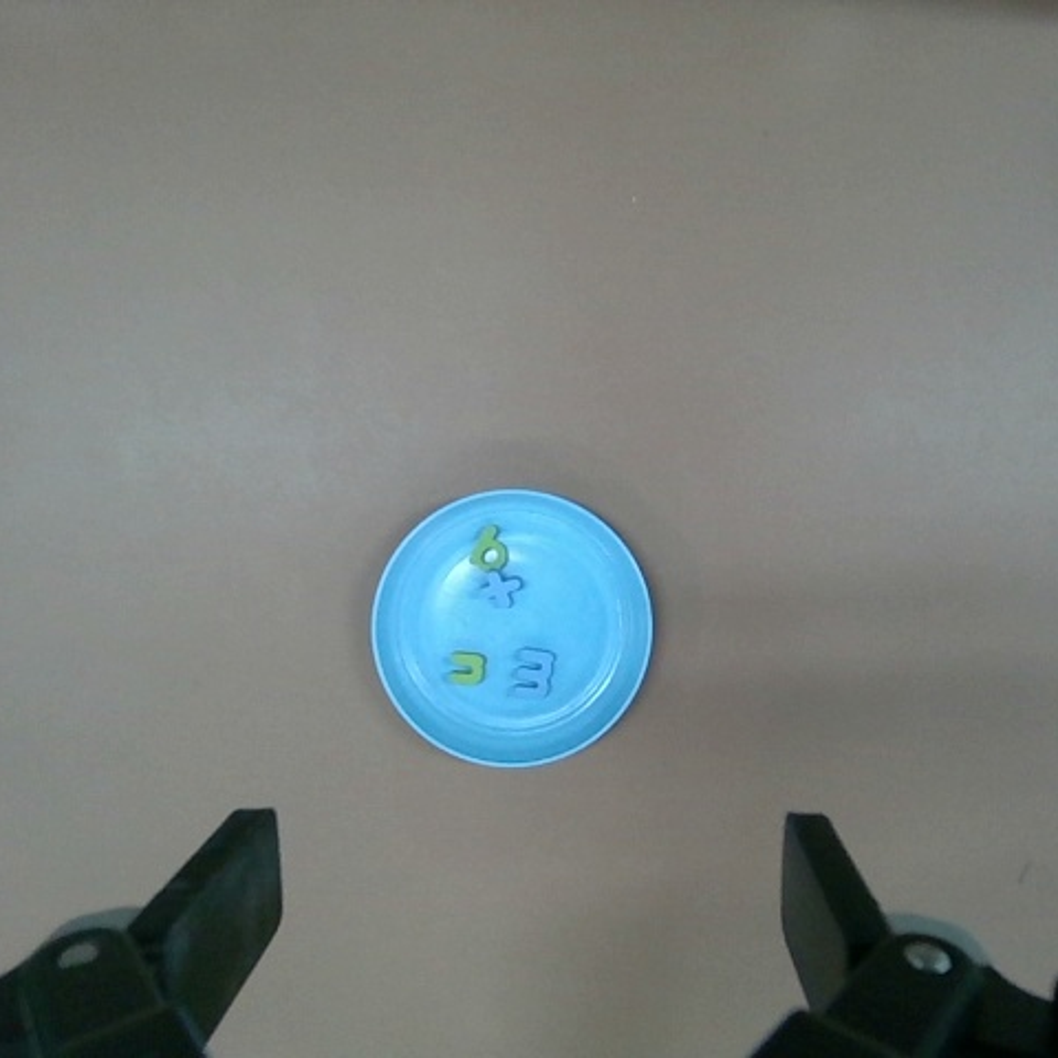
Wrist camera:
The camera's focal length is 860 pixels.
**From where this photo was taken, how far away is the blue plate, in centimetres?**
62.8

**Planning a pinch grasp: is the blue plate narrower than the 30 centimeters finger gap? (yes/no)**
Yes

